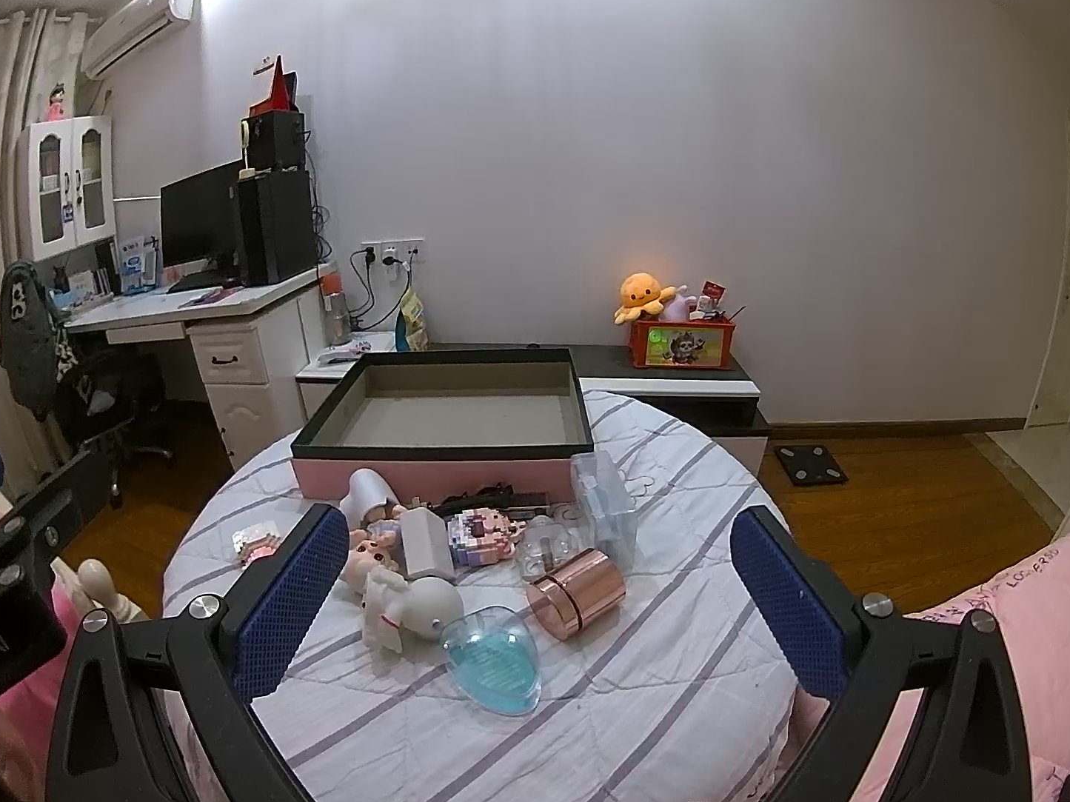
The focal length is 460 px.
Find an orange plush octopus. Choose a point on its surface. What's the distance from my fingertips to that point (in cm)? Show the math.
Where the fingertips would meet: pixel (540, 507), depth ~ 12.9 cm
Orange plush octopus: pixel (642, 295), depth ~ 139.8 cm
Forward = object depth - fingertip depth = 139.8 - 12.9 = 126.9 cm
Right of the fingertips ~ 33.1 cm
Down from the fingertips ~ -30.6 cm
Distance = sqrt(forward**2 + right**2 + down**2) = sqrt(126.9**2 + 33.1**2 + (-30.6)**2) = 134.7 cm
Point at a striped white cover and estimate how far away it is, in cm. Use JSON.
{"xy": [658, 723], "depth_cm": 20.3}
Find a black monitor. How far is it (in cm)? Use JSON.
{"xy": [194, 205], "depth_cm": 134.6}
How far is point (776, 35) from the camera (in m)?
1.121
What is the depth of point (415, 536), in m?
0.310
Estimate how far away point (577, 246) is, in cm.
151.6
